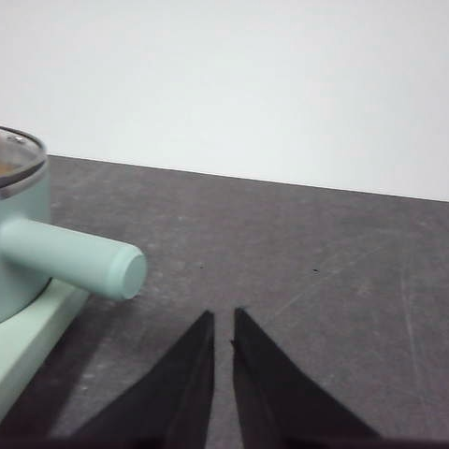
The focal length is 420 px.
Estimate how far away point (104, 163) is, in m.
0.747
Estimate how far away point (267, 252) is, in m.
0.502
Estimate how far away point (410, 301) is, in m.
0.435
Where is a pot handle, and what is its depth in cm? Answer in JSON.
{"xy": [108, 267], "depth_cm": 21.6}
